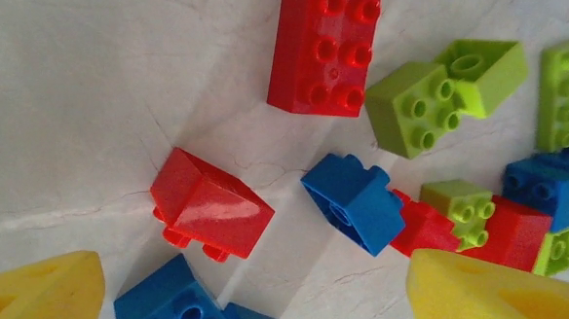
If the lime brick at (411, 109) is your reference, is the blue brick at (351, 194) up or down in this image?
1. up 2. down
2
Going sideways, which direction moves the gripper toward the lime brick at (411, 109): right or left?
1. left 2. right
2
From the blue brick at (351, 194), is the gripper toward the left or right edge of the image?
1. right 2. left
2
